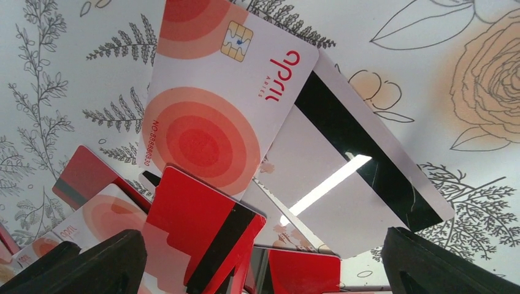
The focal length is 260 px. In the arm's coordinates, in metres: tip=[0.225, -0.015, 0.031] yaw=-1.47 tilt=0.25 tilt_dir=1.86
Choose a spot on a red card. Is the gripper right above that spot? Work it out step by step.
Red card: at (211, 226)
Going straight down, the gripper lands at: (281, 198)
Offset right in the picture: about -0.034 m
Offset up in the picture: about -0.021 m
Picture right, in the arm's axes = (cos(yaw), sin(yaw)) = (cos(-1.47), sin(-1.47)) = (0.101, -0.995)
Picture up, in the arm's axes = (-sin(yaw), cos(yaw)) = (0.995, 0.101)
Move = offset right * picture right + offset up * picture up = -0.034 * (0.101, -0.995) + (-0.021) * (0.995, 0.101) = (-0.024, 0.032) m
Target = tip + move = (0.225, -0.015) + (-0.024, 0.032) = (0.201, 0.017) m
Distance to move = sqrt((-0.024)^2 + 0.032^2) = 0.040 m
Lined up (within 0.02 m)? 0.040 >= 0.02, so no
